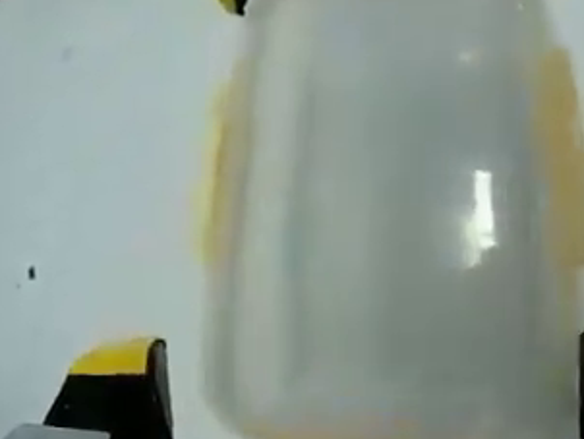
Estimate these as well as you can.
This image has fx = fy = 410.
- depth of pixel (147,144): 25.1 cm
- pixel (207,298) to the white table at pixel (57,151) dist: 20.2 cm
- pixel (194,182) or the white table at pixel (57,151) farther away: the white table at pixel (57,151)
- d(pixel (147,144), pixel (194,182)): 5.2 cm
